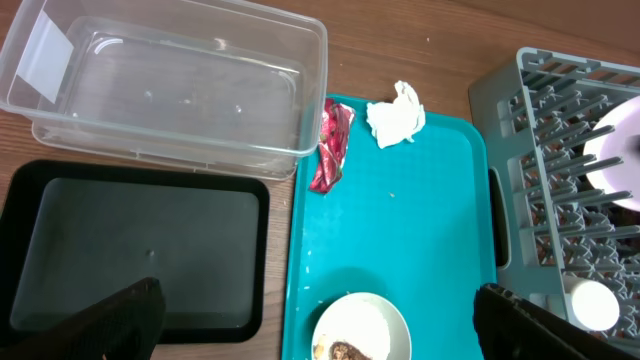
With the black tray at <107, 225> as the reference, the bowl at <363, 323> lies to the right in the picture.
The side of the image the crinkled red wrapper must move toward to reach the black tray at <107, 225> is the left.
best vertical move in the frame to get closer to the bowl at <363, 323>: down
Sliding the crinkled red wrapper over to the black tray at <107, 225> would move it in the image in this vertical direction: down.
